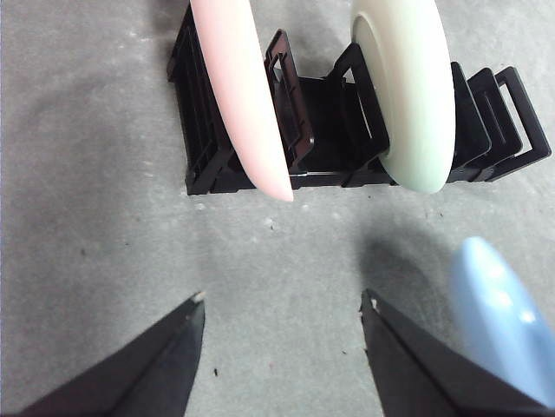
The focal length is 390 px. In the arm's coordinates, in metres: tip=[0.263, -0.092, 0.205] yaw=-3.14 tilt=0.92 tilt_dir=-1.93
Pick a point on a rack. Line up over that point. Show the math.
Rack: at (338, 114)
Where the gripper would land: (173, 367)
Error right in the picture ≈ 0.128 m
Error up in the picture ≈ 0.241 m
Picture right, in the arm's axes = (cos(yaw), sin(yaw)) = (cos(-3.14), sin(-3.14)) = (-1.000, -0.002)
Picture up, in the arm's axes = (-sin(yaw), cos(yaw)) = (0.002, -1.000)
Move = error right × picture right + error up × picture up = 0.128 × (-1.000, -0.002) + 0.241 × (0.002, -1.000) = (-0.128, -0.241) m
New position = tip + move = (0.263, -0.092) + (-0.128, -0.241) = (0.135, -0.333) m
Length of the move = √((-0.128)² + (-0.241)²) = 0.273 m
Lined up before moving (within 0.02 m)? 0.273 ≥ 0.02, so no
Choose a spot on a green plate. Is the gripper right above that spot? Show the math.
Green plate: at (412, 87)
Where the gripper would land: (173, 367)
Error right in the picture ≈ 0.106 m
Error up in the picture ≈ 0.161 m
Picture right, in the arm's axes = (cos(yaw), sin(yaw)) = (cos(-3.14), sin(-3.14)) = (-1.000, -0.002)
Picture up, in the arm's axes = (-sin(yaw), cos(yaw)) = (0.002, -1.000)
Move = error right × picture right + error up × picture up = 0.106 × (-1.000, -0.002) + 0.161 × (0.002, -1.000) = (-0.106, -0.161) m
New position = tip + move = (0.263, -0.092) + (-0.106, -0.161) = (0.157, -0.253) m
Length of the move = √((-0.106)² + (-0.161)²) = 0.193 m
Lined up (within 0.02 m)? 0.193 ≥ 0.02, so no
